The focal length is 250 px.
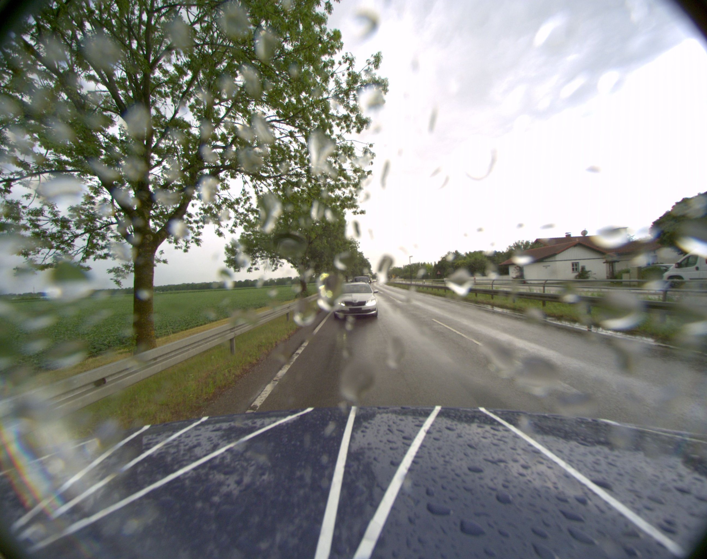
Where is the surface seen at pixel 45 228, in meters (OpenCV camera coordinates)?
(-8.92, -1.56, 7.15)

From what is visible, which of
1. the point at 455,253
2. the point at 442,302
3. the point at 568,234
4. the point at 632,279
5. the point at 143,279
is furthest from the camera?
the point at 455,253

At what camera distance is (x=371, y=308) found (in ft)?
32.4

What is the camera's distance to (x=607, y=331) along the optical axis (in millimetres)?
6765

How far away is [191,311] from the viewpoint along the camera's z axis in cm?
2669

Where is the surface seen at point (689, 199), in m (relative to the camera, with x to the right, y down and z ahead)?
(23.57, -5.85, 17.51)

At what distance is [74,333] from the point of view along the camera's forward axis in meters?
15.8

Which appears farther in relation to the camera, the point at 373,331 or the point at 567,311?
the point at 567,311

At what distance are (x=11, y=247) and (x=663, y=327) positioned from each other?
728 inches

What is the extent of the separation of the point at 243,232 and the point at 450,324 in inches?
803

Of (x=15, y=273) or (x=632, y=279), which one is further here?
(x=632, y=279)

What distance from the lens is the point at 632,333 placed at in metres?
6.31

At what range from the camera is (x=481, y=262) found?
4044 cm

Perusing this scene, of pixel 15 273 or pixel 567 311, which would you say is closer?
pixel 15 273

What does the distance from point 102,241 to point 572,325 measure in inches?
667

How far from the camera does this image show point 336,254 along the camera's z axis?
29.3 m

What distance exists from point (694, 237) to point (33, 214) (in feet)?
110

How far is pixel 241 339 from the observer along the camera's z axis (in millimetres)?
5250

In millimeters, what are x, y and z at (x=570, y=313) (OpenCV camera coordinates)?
(8123, 1161, 9343)

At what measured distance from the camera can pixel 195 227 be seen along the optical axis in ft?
39.2

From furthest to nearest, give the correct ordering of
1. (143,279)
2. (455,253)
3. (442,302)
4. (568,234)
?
(455,253) > (568,234) > (442,302) > (143,279)

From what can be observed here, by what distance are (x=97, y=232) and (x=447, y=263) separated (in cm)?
5194

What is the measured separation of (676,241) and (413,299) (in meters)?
19.0
